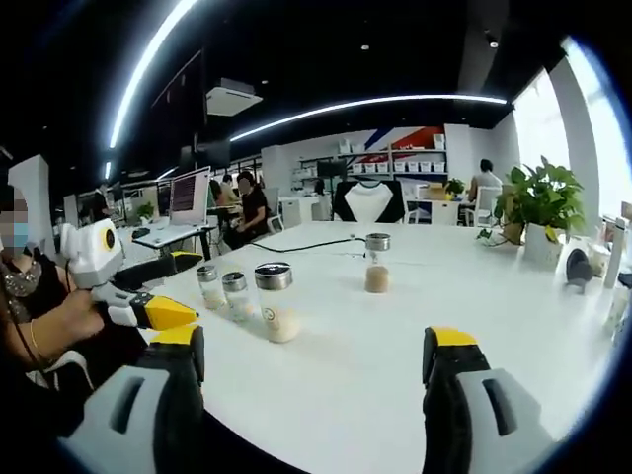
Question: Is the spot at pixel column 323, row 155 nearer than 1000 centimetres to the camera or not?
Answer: Yes

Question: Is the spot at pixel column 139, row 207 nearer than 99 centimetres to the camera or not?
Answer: No

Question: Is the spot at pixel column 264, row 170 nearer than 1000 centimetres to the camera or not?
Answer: Yes

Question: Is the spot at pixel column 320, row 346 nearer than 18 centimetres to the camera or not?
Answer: No

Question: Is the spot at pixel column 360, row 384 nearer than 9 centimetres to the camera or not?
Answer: No

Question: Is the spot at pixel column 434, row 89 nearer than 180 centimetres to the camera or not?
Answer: No

